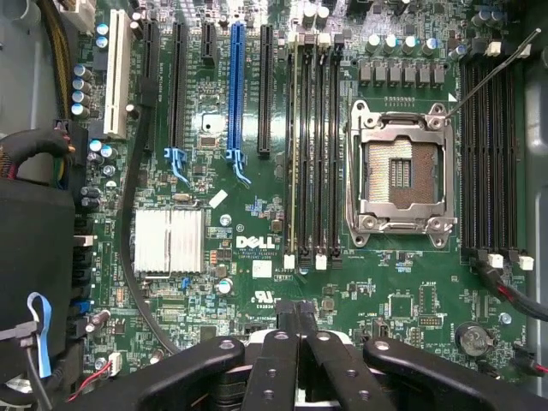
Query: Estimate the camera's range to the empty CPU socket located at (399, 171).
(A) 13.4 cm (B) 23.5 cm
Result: (B)
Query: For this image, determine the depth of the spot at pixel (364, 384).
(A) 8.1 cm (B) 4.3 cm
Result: (A)
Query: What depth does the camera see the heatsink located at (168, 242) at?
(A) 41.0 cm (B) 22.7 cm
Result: (B)
